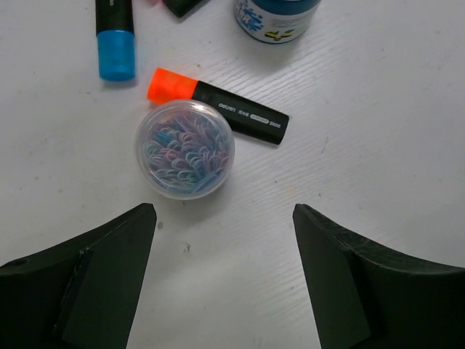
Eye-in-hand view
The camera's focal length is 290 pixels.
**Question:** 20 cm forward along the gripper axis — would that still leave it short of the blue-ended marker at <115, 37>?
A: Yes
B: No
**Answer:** B

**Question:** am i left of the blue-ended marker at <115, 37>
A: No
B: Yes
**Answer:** A

